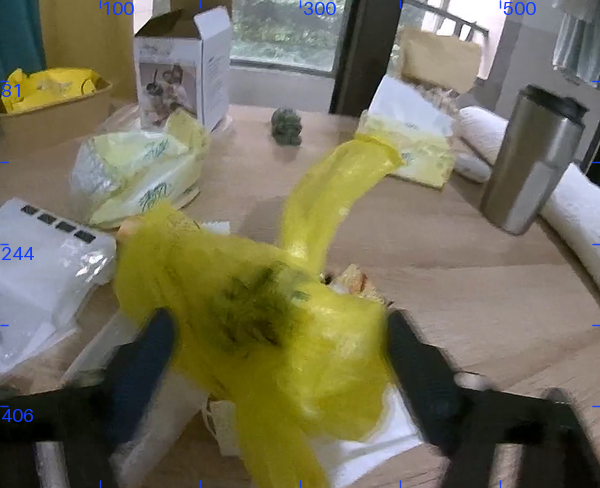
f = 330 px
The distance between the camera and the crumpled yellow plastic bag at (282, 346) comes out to 10.1 centimetres.
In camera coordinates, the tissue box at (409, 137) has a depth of 34.8 centimetres.
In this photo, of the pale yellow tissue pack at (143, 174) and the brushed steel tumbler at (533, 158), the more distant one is the brushed steel tumbler.
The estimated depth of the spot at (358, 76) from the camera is 51.4 centimetres.
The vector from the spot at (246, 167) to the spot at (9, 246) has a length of 23.9 centimetres.
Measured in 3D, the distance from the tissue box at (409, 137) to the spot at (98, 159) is 31.6 centimetres.
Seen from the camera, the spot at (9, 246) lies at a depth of 14.6 centimetres.
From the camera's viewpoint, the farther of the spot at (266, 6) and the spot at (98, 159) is the spot at (266, 6).
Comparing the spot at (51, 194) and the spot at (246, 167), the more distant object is the spot at (246, 167).
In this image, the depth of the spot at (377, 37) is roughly 46.2 centimetres.
